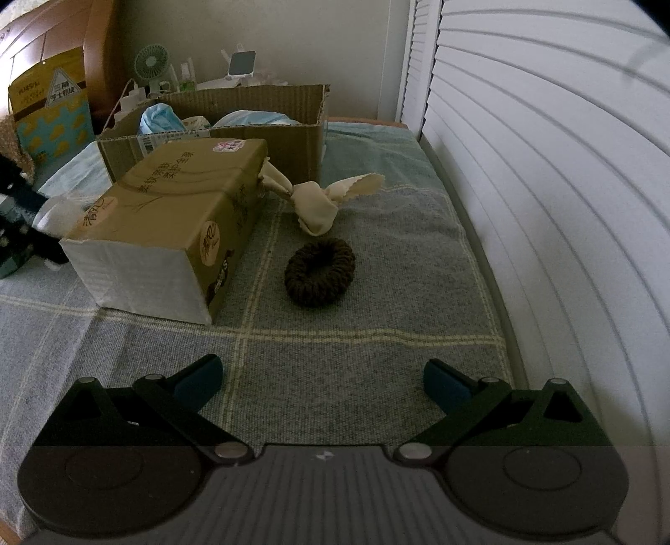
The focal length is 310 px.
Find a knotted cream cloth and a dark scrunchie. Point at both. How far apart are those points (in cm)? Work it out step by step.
Knotted cream cloth: at (315, 205), depth ≈ 20.2 cm
Dark scrunchie: at (319, 271), depth ≈ 18.5 cm
Difference in the image plane ≈ 4.5 cm
Depth difference = 20.2 - 18.5 = 1.7 cm
Distance = √(difference in the image plane² + depth difference²) = √(4.5² + 1.7²) = 4.8 cm
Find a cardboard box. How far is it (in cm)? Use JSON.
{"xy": [159, 247], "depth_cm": 12.5}
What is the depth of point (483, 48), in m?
0.20
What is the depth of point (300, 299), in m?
0.17
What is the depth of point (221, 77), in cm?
76.5
